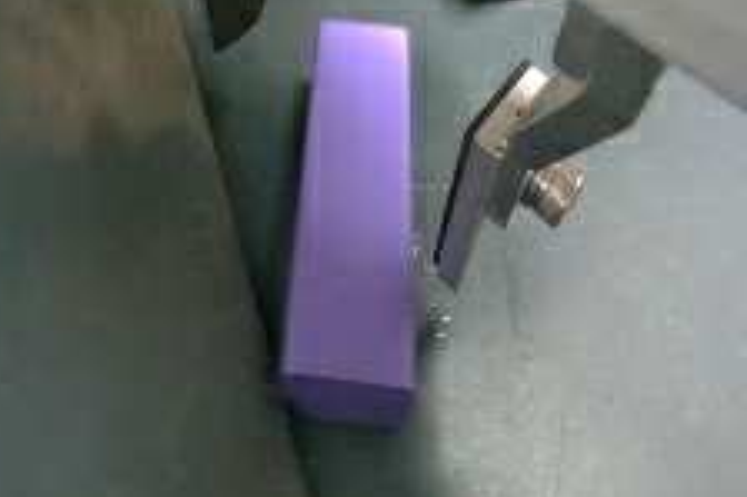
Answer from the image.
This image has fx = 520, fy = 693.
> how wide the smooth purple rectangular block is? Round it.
Approx. 3 cm
